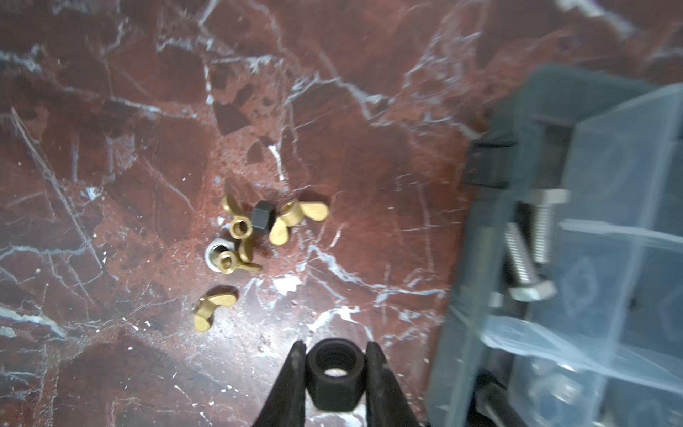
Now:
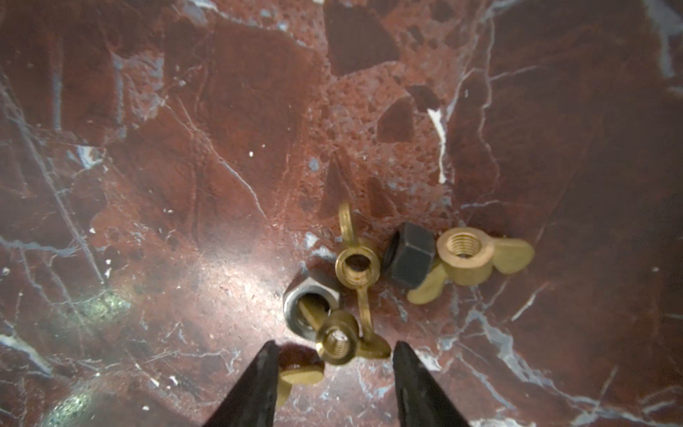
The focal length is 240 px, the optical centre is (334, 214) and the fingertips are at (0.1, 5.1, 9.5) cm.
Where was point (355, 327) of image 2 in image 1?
[238, 255]
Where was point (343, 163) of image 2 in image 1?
[231, 177]
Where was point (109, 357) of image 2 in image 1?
[105, 317]
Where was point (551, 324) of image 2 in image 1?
[351, 245]
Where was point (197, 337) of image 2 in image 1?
[161, 291]
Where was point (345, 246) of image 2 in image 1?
[234, 218]
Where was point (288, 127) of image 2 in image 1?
[201, 163]
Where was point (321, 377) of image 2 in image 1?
[235, 300]
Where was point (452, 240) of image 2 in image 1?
[284, 206]
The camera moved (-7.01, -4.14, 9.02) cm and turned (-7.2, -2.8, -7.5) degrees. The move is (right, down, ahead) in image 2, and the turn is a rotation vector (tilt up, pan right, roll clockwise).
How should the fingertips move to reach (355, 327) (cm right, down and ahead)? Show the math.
Match in image 1: (238, 255)
Lens distortion: small
Without the rotation = (238, 255) rotated by (7.2, 2.8, 7.5) degrees = (250, 212)
Disparity in y = 212 - 327 = -115 px
Pixels from centre = 212 - 214 = -2 px
Depth = (focal length * move down - pixels from centre * move ahead) / disparity = (240 * (-4.14) - (-2) * 9.02) / (-115) = (-993.6 - (-18.04)) / (-115) = -975.56 / (-115) = 8.5 cm
Right of the camera ~ 0.7 cm
Down from the camera ~ 3.7 cm
Offset = (right, down, depth) - fingertips = (0.7, 3.7, 8.5) - (0.1, 5.1, 9.5) = (0.6, -1.4, -1.0) cm
Between the fingers? maybe
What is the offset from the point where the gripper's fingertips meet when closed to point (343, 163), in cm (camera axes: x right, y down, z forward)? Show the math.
Match in image 1: (231, 177)
Lens distortion: small
Without the rotation = (231, 177) rotated by (7.2, 2.8, 7.5) degrees = (249, 134)
Disparity in x = 249 - 343 = -94 px
Pixels from centre = 249 - 334 = -85 px
Depth = (focal length * move right - pixels from centre * move ahead) / disparity = (240 * (-7.01) - (-85) * 9.02) / (-94) = (-1682.4 - (-766.7)) / (-94) = -915.7 / (-94) = 9.7 cm
Right of the camera ~ 0.3 cm
Down from the camera ~ -1.9 cm
Offset = (right, down, depth) - fingertips = (0.3, -1.9, 9.7) - (0.1, 5.1, 9.5) = (0.2, -7.0, 0.2) cm
Between the fingers? no
